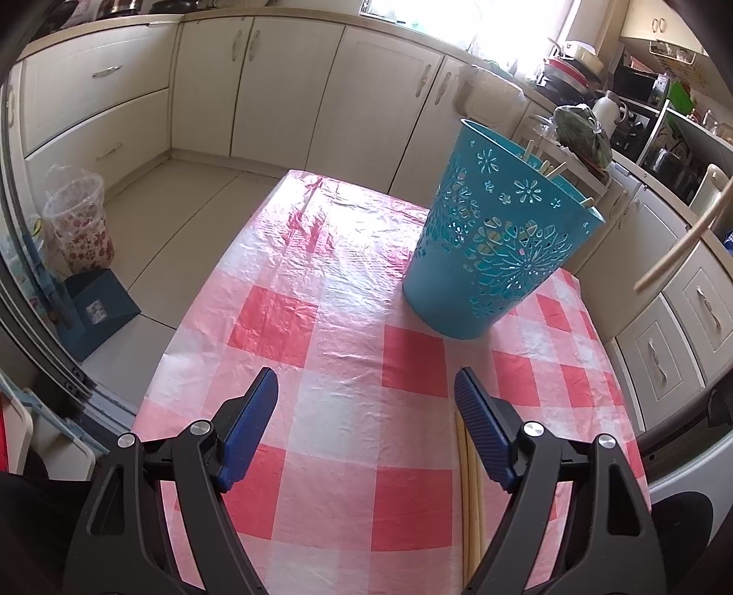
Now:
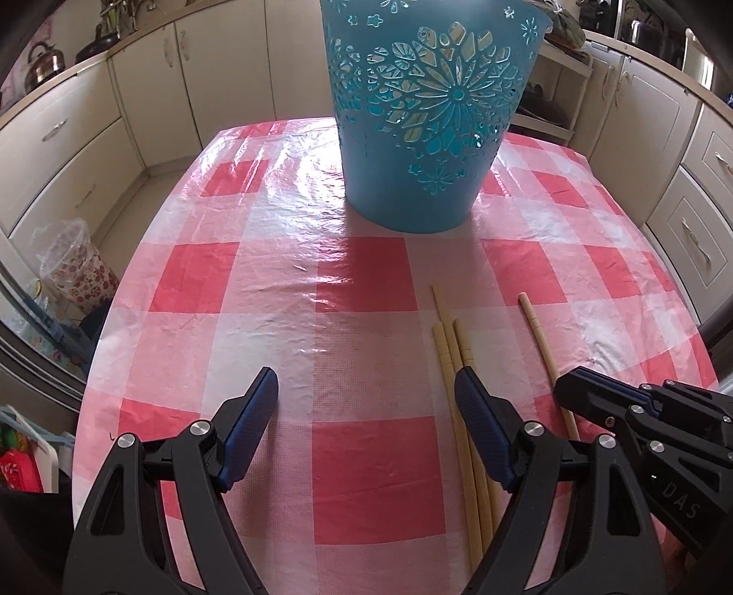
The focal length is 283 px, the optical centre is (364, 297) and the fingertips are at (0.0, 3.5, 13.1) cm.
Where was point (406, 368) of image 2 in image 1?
[438, 436]
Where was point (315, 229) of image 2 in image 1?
[380, 315]
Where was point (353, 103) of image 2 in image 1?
[454, 240]
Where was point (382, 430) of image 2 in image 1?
[421, 475]
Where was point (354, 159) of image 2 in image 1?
[431, 273]
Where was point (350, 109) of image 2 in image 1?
[449, 242]
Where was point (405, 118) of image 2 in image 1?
[487, 269]
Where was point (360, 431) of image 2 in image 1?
[408, 475]
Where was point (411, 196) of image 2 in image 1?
[461, 314]
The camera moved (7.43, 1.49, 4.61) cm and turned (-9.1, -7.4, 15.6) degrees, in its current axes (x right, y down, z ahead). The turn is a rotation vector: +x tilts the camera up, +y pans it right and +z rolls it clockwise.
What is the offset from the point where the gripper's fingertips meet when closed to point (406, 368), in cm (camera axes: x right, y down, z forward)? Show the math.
Match in image 1: (438, 436)
Lens distortion: too large to triangulate
Depth ≈ 13.0 cm
Right of the camera ≈ 2.0 cm
Down from the camera ≈ 3.4 cm
Offset = (right, down, depth) - fingertips = (2.0, 3.4, 13.0) - (0.0, 3.5, 13.1) = (2.0, -0.1, -0.1) cm
Between the fingers? maybe
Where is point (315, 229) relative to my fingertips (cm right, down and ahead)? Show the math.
Match in image 1: (380, 315)
Lens distortion: small
Without the rotation = (380, 315) rotated by (9.1, 7.4, -15.6) degrees = (415, 260)
Parallax in x = 415 - 315 = 100 px
Pixels from centre = 415 - 364 = 51 px
Depth = (focal length * move right - pixels from centre * move ahead) / parallax = (283 * 7.43 - 51 * 4.61) / 100 = (2102.69 - 235.11) / 100 = 1867.58 / 100 = 18.7 cm
Right of the camera ≈ -3.3 cm
Down from the camera ≈ -4.6 cm
Offset = (right, down, depth) - fingertips = (-3.3, -4.6, 18.7) - (0.0, 3.5, 13.1) = (-3.3, -8.1, 5.6) cm
Between the fingers? no
